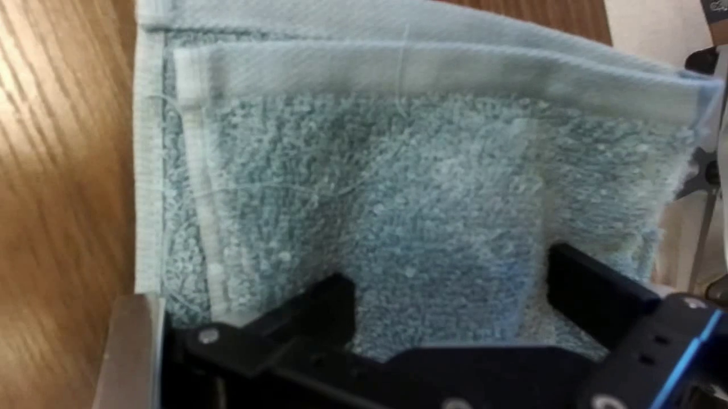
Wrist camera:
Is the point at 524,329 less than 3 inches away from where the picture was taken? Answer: no
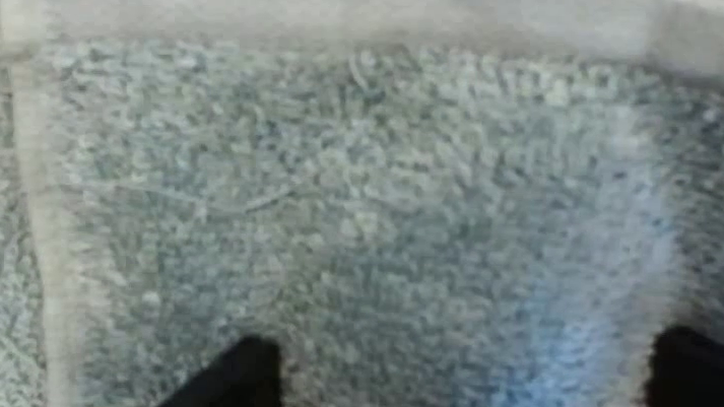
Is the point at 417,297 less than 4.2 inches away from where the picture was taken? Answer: no
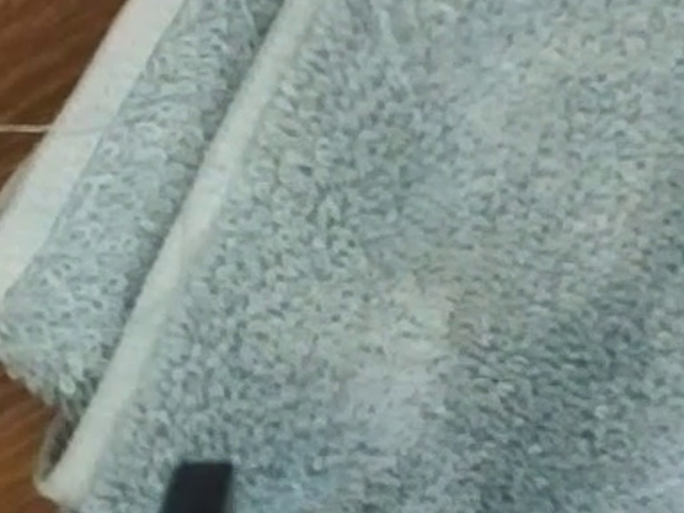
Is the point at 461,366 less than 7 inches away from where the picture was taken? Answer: no
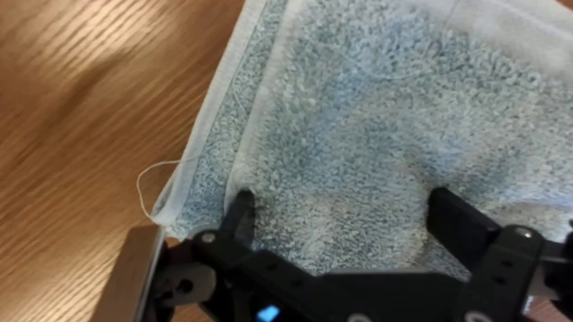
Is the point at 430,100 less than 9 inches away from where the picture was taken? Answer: yes
